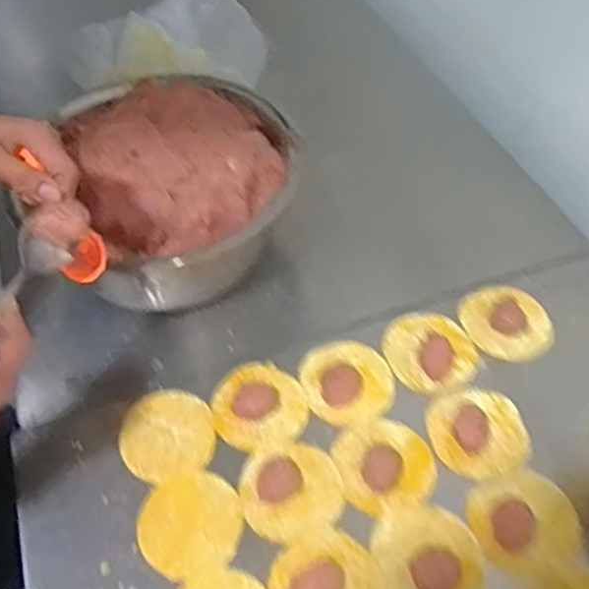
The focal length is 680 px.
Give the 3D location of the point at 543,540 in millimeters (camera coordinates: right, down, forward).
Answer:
(189, 187, 536)

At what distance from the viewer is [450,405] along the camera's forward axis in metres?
0.616

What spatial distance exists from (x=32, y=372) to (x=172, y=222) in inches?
7.76

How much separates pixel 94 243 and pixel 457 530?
362 millimetres

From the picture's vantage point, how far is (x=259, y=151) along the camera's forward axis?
0.699 m

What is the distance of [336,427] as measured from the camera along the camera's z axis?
1.987 ft

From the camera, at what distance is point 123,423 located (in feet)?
1.972

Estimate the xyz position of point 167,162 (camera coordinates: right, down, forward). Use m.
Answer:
(-0.127, -0.132, 0.674)

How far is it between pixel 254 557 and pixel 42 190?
0.323 metres

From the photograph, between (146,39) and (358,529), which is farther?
(146,39)

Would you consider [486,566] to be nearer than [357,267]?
Yes

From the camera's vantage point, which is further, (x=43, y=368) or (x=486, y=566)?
(x=43, y=368)

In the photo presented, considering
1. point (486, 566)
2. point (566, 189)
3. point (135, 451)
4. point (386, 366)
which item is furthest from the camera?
point (566, 189)

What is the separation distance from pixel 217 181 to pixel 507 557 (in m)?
0.419

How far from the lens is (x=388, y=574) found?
0.523 m

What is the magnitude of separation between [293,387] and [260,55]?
1.703 feet

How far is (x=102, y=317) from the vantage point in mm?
679

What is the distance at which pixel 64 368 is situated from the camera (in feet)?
2.134

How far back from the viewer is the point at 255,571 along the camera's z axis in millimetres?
522

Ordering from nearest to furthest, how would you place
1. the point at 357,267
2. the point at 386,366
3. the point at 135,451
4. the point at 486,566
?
the point at 486,566
the point at 135,451
the point at 386,366
the point at 357,267

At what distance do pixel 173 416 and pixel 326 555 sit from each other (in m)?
0.180

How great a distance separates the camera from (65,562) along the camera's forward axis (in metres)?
0.530

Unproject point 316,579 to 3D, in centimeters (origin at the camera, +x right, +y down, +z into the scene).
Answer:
(1.6, 21.4, 51.8)
